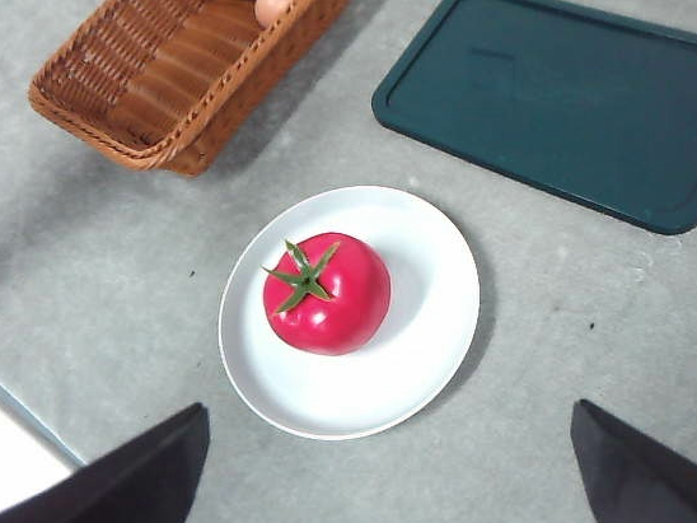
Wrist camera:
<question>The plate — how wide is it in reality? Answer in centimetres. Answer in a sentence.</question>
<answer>The breadth of the plate is about 18.5 centimeters.</answer>
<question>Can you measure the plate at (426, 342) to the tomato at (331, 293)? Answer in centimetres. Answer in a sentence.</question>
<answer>Measured in 3D, the distance from the plate to the tomato is 7.6 centimeters.</answer>
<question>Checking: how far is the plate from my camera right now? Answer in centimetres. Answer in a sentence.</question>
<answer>The plate is at a depth of 37.9 centimeters.</answer>
